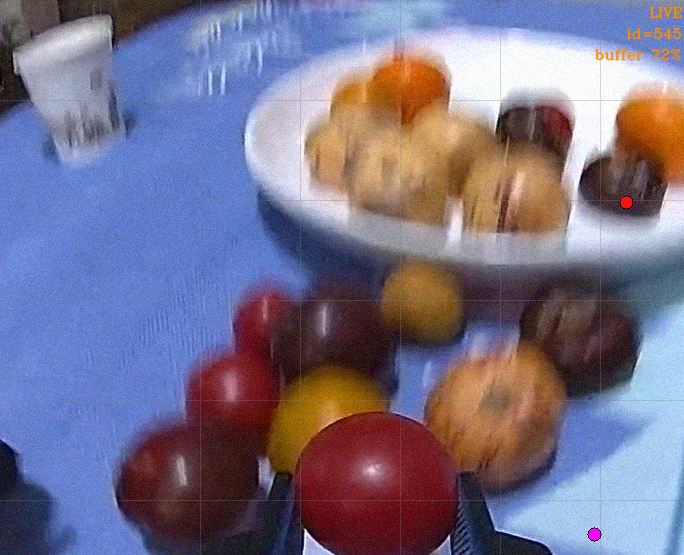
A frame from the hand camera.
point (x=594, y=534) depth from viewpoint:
15.1 cm.
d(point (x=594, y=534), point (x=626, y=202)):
14.6 cm.
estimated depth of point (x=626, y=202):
24.0 cm.
